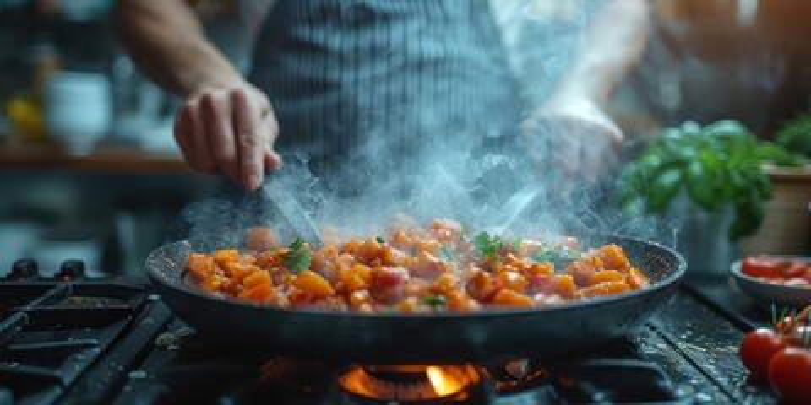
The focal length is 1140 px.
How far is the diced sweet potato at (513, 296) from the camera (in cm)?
66.1
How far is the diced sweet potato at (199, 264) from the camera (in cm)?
74.0
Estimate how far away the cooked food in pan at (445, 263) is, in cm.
72.0
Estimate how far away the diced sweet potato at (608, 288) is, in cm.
70.5
